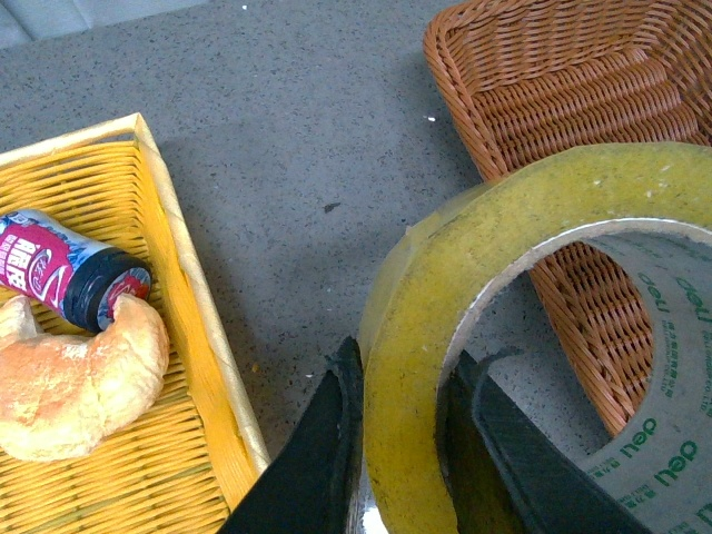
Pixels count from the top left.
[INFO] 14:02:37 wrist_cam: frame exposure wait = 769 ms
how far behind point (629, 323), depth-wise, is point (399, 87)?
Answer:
roughly 8.3cm
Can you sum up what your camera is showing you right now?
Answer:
A big roll of yellowish tape is in front of my dark gripper, above a grey surface with a brown woven basket on one side and a yellow one holding a bread roll and a dark-capped container on the other.
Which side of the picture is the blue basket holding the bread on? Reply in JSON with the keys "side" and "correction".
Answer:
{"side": "left", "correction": "the basket holding the bread is yellow, not blue"}
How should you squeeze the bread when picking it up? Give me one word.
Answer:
Gently
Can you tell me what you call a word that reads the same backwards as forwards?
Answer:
A palindrome
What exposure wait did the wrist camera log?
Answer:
769 ms
